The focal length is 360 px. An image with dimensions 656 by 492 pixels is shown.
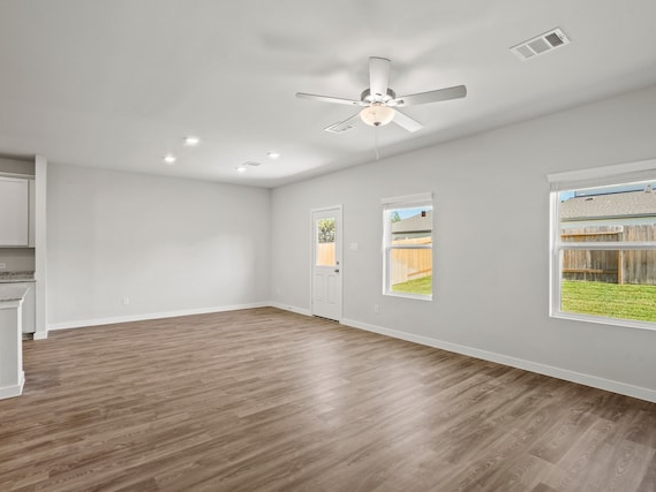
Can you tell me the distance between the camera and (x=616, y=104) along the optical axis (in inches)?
133

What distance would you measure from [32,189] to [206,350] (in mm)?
3769

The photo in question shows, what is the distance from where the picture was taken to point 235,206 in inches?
303

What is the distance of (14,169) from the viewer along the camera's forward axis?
539 cm

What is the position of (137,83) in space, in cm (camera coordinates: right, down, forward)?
(-164, -140, 305)

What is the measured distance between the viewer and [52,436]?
98.1 inches

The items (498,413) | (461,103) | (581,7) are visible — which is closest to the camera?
(581,7)

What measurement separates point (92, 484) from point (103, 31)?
2786 mm

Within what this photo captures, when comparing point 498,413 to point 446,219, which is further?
point 446,219

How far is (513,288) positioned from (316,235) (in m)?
3.87

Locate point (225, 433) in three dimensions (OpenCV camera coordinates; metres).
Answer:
(-0.74, 1.35, 2.55)

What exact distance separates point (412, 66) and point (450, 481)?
283 centimetres

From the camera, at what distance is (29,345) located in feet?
15.8

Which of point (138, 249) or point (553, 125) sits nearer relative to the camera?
point (553, 125)

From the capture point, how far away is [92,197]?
6036mm

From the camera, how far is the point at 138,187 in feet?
21.3

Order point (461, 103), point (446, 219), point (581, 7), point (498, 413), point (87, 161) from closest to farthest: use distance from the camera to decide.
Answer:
point (581, 7)
point (498, 413)
point (461, 103)
point (446, 219)
point (87, 161)

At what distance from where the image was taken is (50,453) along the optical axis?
2.28 metres

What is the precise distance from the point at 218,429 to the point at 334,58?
9.42 feet

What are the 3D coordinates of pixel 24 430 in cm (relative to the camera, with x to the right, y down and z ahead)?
(-222, 135, 257)

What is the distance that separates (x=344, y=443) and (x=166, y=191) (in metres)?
5.92

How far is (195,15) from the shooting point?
2.19 m

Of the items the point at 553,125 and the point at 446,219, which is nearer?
the point at 553,125
